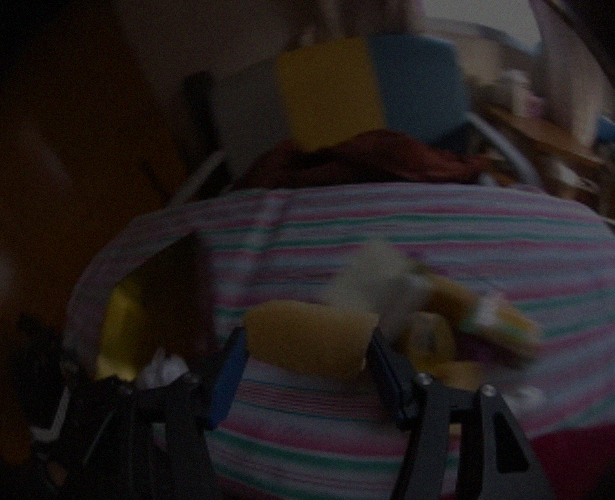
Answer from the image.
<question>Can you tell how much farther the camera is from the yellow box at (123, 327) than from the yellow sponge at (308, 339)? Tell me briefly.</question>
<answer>27.8 centimetres farther.</answer>
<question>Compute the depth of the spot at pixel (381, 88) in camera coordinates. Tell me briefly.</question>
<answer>67.0 centimetres.</answer>
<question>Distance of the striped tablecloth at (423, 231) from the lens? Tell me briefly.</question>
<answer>Estimated at 34.9 centimetres.</answer>
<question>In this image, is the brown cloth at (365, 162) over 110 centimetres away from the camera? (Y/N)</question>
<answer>N.</answer>
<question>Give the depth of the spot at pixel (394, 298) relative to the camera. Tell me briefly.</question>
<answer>Around 20.7 centimetres.</answer>
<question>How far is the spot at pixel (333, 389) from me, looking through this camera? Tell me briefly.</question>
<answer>Maybe 23.8 centimetres.</answer>
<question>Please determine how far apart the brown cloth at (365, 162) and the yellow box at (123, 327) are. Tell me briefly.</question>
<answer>Around 68.0 centimetres.</answer>
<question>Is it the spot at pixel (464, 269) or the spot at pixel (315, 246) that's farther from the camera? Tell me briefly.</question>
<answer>The spot at pixel (315, 246), I'd say.</answer>
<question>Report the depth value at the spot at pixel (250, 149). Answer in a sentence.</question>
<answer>I'd say 98.7 centimetres.</answer>
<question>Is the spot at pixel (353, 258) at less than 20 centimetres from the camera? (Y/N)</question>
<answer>N.</answer>
